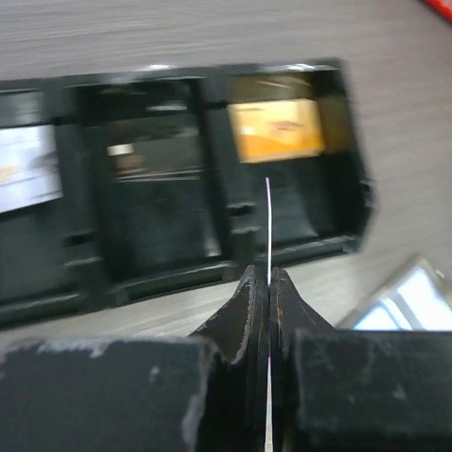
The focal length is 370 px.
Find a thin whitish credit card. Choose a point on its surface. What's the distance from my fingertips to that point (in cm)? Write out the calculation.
Where the fingertips would meet: at (267, 273), depth ≈ 14.9 cm
Thin whitish credit card: at (16, 174), depth ≈ 30.8 cm
Forward = object depth - fingertip depth = 30.8 - 14.9 = 15.9 cm
Right of the fingertips ≈ -21.5 cm
Down from the fingertips ≈ -6.3 cm
Total distance = sqrt(forward^2 + right^2 + down^2) = sqrt(15.9^2 + (-21.5)^2 + (-6.3)^2) = 27.5 cm
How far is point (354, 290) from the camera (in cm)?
39.7
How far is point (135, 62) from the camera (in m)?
0.364
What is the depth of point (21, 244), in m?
0.320
